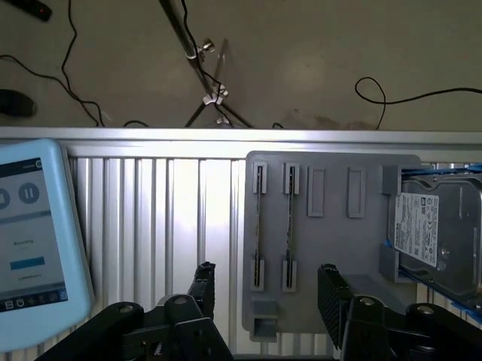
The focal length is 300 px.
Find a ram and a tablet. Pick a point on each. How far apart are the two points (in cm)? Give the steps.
Ram: pixel (258, 226), depth ≈ 34.1 cm
Tablet: pixel (34, 241), depth ≈ 32.9 cm
Offset in the image plane ≈ 25.2 cm
Depth offset = 34.1 - 32.9 = 1.2 cm
Total distance = √(offset in the image plane² + depth offset²) = √(25.2² + 1.2²) = 25.2 cm
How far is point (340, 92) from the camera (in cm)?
121.0
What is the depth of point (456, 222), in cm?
22.9
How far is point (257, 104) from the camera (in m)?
1.21
